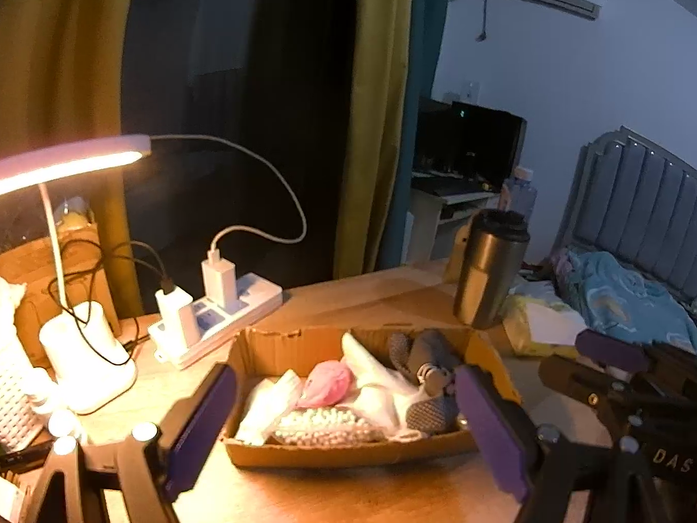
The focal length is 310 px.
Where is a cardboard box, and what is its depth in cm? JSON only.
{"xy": [259, 355], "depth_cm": 31.5}
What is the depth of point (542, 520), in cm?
4.4
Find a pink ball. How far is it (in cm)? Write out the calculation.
Location: (330, 381)
Edge pixels: (306, 379), (346, 394)
Size in pixels = √((346 − 306)² + (394 − 379)²) = 43 px
Real size ≈ 3.9 cm
Distance = focal length × real size / size in pixels = 310 × 3.9 / 43 = 28.1 cm
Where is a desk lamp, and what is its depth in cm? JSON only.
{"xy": [88, 379], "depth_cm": 25.5}
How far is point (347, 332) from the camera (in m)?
0.31
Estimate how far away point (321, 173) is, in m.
0.97
